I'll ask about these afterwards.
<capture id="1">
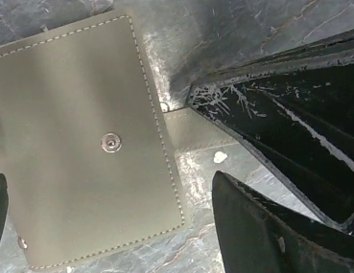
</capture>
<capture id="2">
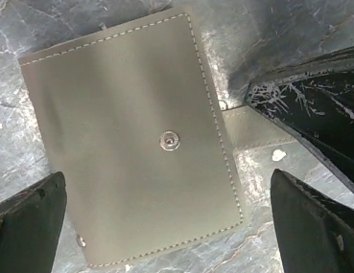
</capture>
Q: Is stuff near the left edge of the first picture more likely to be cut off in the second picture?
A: no
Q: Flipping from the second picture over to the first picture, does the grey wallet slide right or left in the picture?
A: left
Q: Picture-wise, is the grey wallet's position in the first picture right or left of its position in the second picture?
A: left
